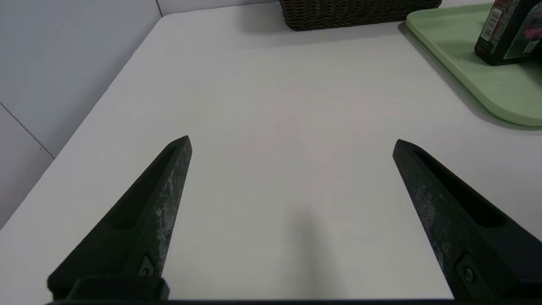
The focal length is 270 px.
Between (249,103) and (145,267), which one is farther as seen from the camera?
(249,103)

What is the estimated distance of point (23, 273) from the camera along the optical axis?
0.192 m

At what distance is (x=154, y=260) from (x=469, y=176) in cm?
23.2

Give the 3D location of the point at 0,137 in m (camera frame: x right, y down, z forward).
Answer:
(-0.245, -0.014, 0.245)

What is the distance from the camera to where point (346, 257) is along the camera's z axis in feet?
0.581

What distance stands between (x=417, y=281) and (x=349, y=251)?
41mm

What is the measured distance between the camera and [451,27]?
389 millimetres

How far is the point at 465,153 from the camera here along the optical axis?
8.95 inches

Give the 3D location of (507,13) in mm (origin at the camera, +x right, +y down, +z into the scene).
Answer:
(246, -145, 281)

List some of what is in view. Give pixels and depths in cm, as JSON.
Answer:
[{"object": "box", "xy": [506, 31], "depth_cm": 28.5}, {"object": "tray", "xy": [474, 68], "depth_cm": 31.1}]

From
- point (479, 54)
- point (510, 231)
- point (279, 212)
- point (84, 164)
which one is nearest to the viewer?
point (510, 231)

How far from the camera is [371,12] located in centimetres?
41.4

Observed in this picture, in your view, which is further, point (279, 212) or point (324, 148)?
point (324, 148)

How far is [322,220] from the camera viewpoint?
0.198 meters

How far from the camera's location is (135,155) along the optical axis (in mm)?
269

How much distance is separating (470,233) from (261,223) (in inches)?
5.67

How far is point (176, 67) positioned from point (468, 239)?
1.312 ft

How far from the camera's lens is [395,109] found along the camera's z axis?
27.8 centimetres
